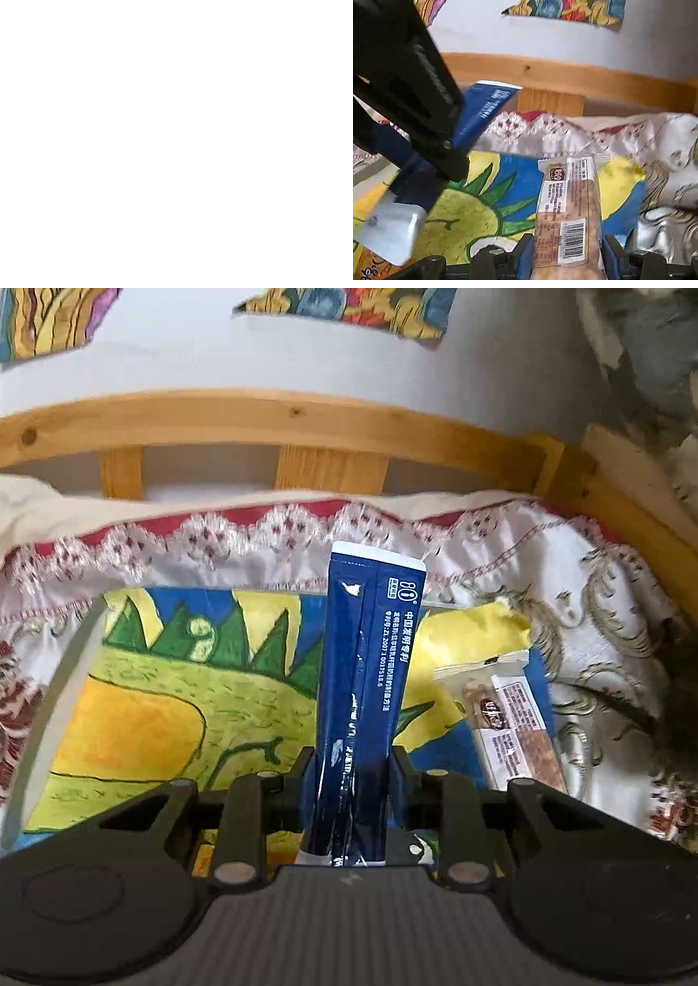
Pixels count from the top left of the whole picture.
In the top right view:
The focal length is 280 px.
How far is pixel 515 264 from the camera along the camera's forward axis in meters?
0.10

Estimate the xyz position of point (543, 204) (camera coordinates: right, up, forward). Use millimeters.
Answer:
(10, -36, 156)

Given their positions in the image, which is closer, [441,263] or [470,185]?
[441,263]

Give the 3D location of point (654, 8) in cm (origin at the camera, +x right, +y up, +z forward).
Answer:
(24.3, 27.1, 48.3)

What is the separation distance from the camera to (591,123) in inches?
17.44

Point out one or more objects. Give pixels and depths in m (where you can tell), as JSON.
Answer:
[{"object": "orange snack pack", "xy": [372, 271], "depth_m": 0.195}, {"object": "clear-wrapped nut bar", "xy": [569, 211]}]

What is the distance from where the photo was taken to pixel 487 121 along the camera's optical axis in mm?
214

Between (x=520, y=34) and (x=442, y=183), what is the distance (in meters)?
0.44

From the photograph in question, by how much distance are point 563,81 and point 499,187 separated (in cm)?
23.5

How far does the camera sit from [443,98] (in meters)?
0.10

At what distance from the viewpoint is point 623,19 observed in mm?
501

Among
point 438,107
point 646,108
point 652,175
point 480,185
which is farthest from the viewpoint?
point 646,108

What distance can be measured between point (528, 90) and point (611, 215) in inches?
11.73

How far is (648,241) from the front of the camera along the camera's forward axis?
19.5cm

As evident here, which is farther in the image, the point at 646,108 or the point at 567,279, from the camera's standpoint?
the point at 646,108

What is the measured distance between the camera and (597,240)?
0.409 feet

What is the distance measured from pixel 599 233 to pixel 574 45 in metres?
0.47

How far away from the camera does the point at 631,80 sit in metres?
0.47
